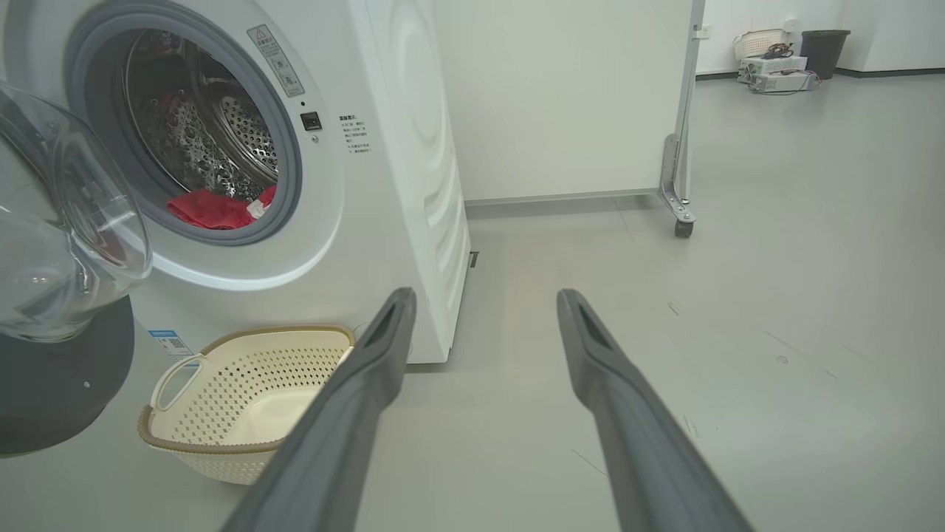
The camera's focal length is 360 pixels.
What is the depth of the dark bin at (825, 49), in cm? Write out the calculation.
Real size ≈ 27.2 cm
Endpoints: (825, 30), (825, 79)
Apparent size = 79 − 30 = 49 px
Distance = focal length × real size / apparent size = 360 × 27.2 / 49 = 199.8 cm
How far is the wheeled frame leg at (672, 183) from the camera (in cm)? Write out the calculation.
Real size ≈ 25.9 cm
Endpoints: (664, 144), (683, 237)
Apparent size = √((683 − 664)² + (237 − 144)²) = 95 px
Distance = focal length × real size / apparent size = 360 × 25.9 / 95 = 98.1 cm
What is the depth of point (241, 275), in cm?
59.4
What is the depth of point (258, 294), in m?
0.59
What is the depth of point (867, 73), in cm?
201.1
